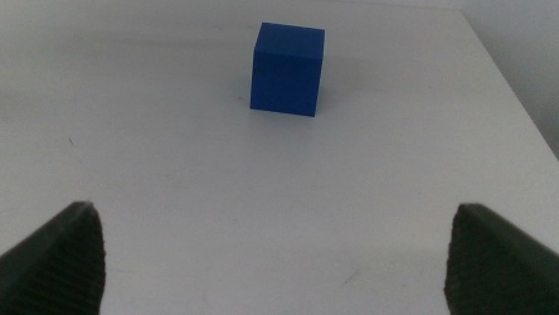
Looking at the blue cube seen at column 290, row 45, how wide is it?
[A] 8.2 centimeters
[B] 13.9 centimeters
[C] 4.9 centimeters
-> [C]
